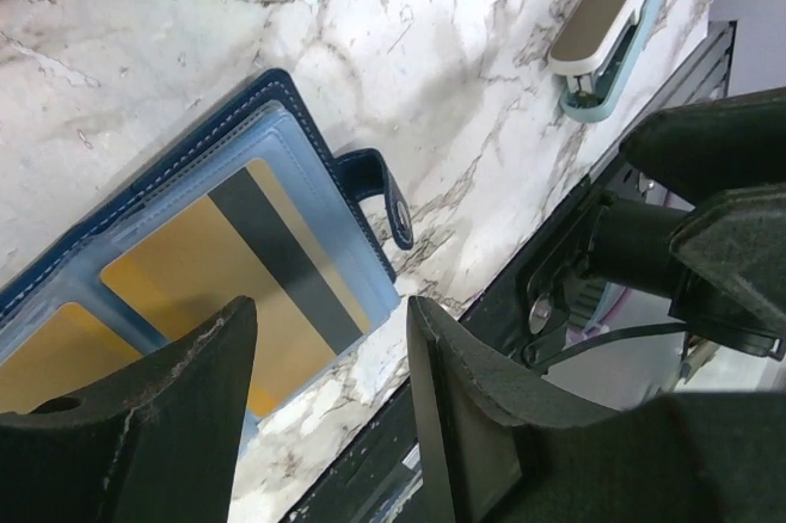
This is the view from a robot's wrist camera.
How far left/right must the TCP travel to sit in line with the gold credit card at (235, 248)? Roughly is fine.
3cm left
